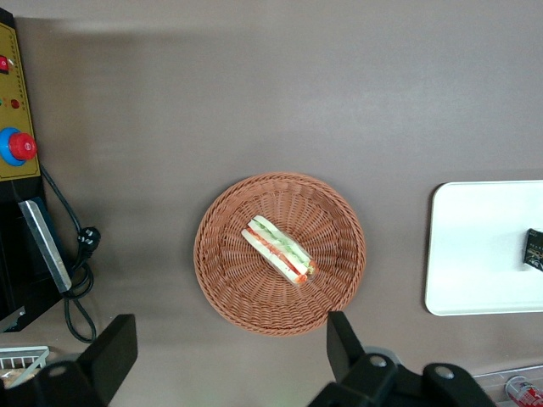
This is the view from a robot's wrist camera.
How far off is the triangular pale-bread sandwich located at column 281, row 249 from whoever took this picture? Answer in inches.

20.2 in

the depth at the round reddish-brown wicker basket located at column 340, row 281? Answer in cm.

59.6 cm

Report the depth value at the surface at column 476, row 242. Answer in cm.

62.8 cm

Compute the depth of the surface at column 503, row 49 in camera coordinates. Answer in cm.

56.3 cm

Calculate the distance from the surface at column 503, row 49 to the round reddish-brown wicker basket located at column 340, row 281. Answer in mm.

490 mm

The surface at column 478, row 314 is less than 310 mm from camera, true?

no

